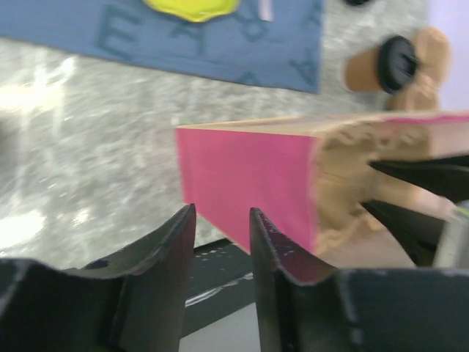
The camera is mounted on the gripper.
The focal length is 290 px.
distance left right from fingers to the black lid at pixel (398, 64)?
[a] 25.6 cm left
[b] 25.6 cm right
b
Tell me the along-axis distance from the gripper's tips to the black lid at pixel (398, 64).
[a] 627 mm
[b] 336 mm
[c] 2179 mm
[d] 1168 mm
b
